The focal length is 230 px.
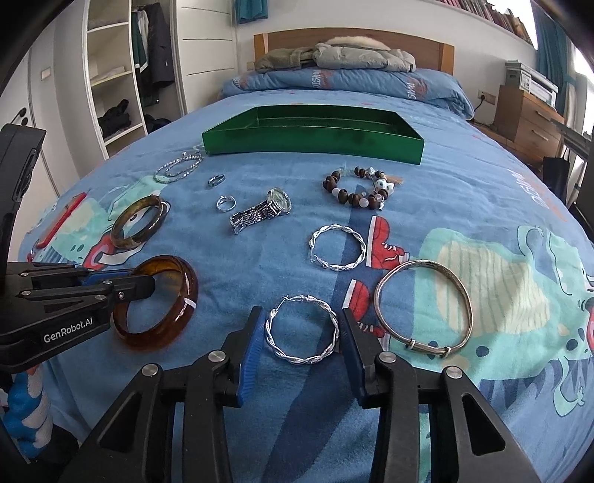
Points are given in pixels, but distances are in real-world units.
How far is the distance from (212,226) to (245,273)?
6.5 centimetres

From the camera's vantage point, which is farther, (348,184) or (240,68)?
(240,68)

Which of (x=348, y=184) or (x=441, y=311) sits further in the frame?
(x=348, y=184)

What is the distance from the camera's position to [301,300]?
128mm

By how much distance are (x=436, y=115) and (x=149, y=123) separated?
5.353 feet

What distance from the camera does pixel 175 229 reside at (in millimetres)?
187

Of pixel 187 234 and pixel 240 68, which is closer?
pixel 187 234

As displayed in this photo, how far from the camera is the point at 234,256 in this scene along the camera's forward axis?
15.7 centimetres

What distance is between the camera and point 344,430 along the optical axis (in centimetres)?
7.9

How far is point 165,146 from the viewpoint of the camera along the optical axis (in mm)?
387

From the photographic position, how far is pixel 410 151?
0.24 metres

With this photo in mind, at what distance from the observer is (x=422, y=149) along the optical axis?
9.14 inches

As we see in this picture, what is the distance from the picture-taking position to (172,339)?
0.11 meters

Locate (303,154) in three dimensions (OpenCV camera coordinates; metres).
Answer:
(0.001, -0.121, 0.264)

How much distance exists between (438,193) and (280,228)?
0.17 meters

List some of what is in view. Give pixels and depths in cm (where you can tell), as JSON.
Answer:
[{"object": "twisted silver hoop", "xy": [297, 359]}, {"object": "plain silver bangle", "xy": [378, 301]}, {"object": "jacket", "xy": [334, 56]}, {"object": "watch", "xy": [260, 214], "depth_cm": 18.1}, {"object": "beaded bracelet", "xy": [356, 203]}, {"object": "amber bangle", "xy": [178, 320]}]

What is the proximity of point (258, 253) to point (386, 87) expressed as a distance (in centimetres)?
130.8

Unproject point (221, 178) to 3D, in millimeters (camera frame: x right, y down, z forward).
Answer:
(-91, -84, 236)
